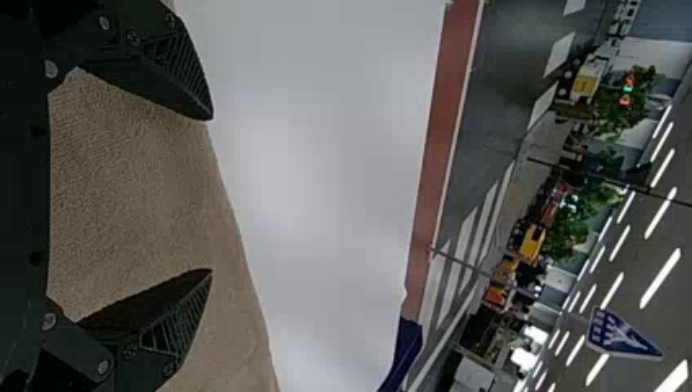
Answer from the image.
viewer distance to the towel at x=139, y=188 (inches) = 9
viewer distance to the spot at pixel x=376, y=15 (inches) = 15
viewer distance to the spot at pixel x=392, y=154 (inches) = 21
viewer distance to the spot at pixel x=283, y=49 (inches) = 12
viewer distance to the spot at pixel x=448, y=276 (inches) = 194
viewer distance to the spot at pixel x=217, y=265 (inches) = 12
